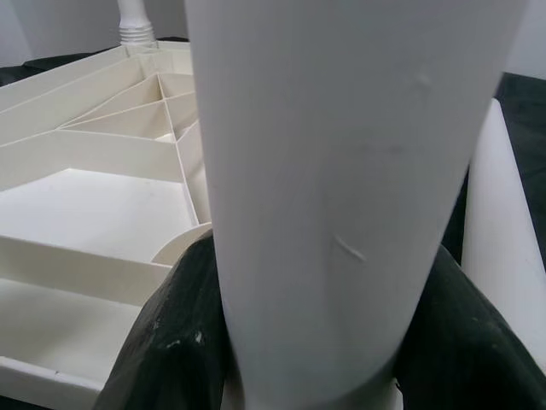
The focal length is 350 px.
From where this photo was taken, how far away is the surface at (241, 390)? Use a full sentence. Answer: From the lens, the surface at (241, 390) is about 6.7 centimeters away.
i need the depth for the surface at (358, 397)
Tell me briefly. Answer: The surface at (358, 397) is at a depth of 6.3 centimeters.
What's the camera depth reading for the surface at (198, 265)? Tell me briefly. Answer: The camera depth at the surface at (198, 265) is 6.6 centimeters.
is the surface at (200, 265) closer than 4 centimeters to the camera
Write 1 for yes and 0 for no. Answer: 0
